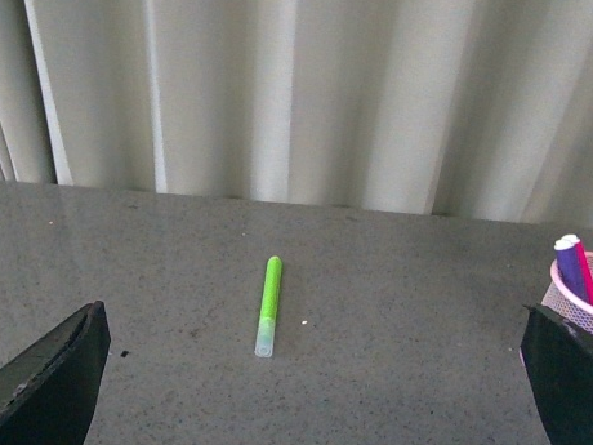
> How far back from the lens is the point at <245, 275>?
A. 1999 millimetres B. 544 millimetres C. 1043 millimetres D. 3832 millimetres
B.
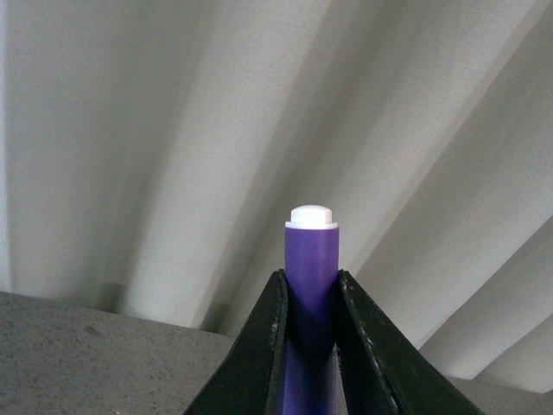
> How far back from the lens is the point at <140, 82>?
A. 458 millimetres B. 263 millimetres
B.
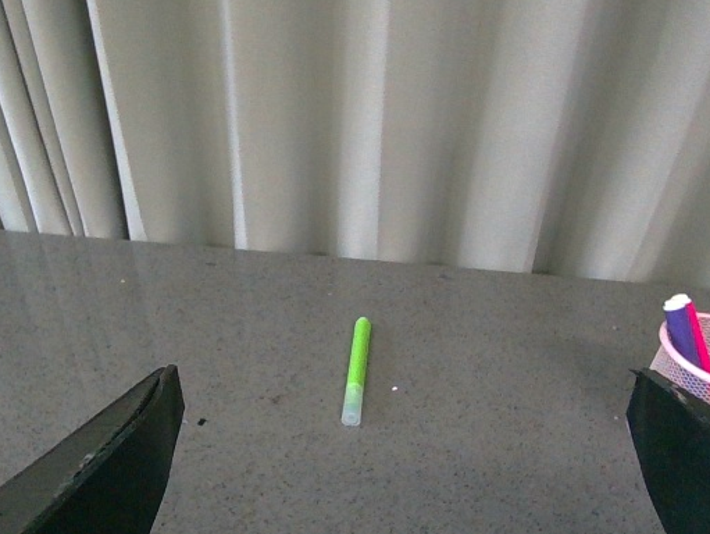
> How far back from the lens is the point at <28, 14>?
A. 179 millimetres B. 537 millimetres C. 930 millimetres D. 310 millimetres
B.
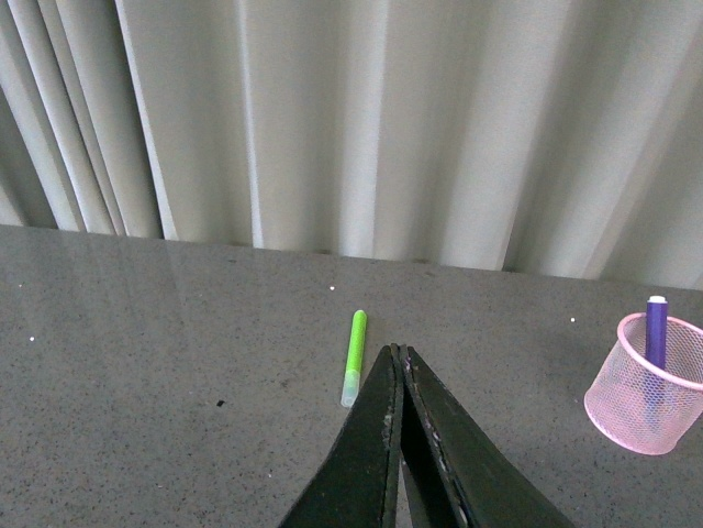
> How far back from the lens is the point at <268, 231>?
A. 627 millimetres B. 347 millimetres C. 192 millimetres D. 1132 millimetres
A.
